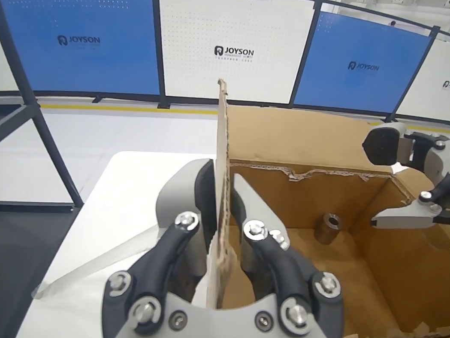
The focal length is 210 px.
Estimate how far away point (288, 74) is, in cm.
222.1
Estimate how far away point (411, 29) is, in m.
1.95
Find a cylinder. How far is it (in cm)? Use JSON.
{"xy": [330, 227], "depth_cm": 35.5}
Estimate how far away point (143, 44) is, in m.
1.93
